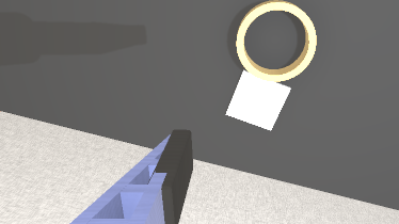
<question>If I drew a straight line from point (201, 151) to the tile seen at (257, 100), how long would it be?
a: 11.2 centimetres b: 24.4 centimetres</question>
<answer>a</answer>
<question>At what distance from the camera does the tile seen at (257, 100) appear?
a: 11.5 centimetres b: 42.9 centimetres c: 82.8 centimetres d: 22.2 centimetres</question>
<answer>b</answer>
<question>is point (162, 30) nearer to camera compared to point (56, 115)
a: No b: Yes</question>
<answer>b</answer>
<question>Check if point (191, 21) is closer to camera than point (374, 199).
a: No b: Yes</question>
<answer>b</answer>
